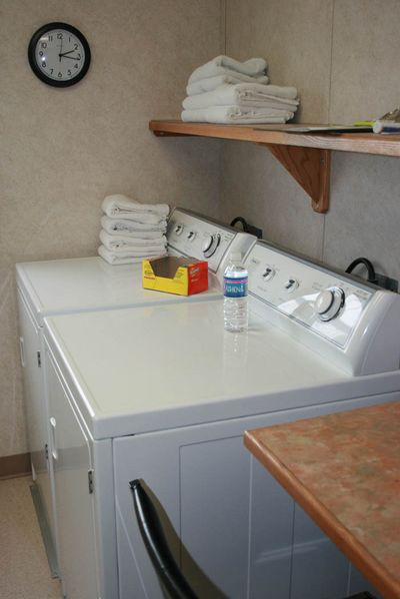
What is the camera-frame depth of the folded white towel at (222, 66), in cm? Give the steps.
Edge pixels: (191, 73), (267, 66)
Actual size across the view ≈ 26.7 cm
Size in the image = √((267 - 191)² + (73 - 66)²) = 76 px
Focal length ≈ 670 px
Depth = focal length × actual size / size in the image = 670 × 26.7 / 76 = 235.4 cm
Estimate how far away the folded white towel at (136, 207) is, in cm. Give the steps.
Edge pixels: (101, 205), (169, 207)
Actual size across the view ≈ 27.2 cm
Size in the image = √((169 - 101)² + (207 - 205)²) = 68 px
Depth = focal length × actual size / size in the image = 670 × 27.2 / 68 = 268.0 cm
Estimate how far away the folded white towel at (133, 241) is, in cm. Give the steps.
Edge pixels: (99, 238), (166, 242)
Actual size across the view ≈ 27.4 cm
Size in the image = √((166 - 99)² + (242 - 238)²) = 67 px
Depth = focal length × actual size / size in the image = 670 × 27.4 / 67 = 274.0 cm
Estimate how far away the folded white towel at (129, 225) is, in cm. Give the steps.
Edge pixels: (100, 223), (166, 228)
Actual size across the view ≈ 26.9 cm
Size in the image = √((166 - 100)² + (228 - 223)²) = 66 px
Depth = focal length × actual size / size in the image = 670 × 26.9 / 66 = 273.1 cm
